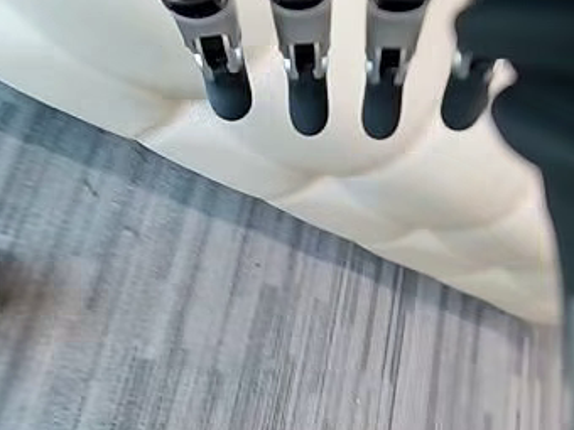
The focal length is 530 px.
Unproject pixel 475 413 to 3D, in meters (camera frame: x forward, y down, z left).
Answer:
(0.983, 0.390, -0.364)

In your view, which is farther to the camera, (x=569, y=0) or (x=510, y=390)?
(x=510, y=390)

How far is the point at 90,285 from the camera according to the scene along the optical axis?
2.138 feet

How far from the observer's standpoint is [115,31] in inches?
18.93

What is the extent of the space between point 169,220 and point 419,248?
14.79 inches

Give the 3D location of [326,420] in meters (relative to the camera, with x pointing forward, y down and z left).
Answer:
(0.794, 0.308, -0.061)

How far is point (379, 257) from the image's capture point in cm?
88.5

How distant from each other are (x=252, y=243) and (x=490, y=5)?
704 mm

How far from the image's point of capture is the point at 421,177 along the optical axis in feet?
1.983

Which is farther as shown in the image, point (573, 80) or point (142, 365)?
point (142, 365)

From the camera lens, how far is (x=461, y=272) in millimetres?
891

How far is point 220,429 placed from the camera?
70.2 centimetres

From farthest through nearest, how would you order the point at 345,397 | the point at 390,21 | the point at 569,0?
1. the point at 345,397
2. the point at 390,21
3. the point at 569,0

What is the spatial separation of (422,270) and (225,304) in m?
0.372

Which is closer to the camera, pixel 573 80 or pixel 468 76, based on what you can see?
pixel 573 80

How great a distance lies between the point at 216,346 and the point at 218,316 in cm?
3.9

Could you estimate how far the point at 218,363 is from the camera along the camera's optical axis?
71.2 cm

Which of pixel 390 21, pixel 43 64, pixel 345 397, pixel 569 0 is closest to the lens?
pixel 569 0

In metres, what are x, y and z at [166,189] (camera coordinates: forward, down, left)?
(0.707, -0.032, 0.147)

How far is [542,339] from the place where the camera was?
3.738ft

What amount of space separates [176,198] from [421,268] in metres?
0.437

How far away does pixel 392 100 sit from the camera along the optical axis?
178 millimetres

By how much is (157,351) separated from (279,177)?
254 mm
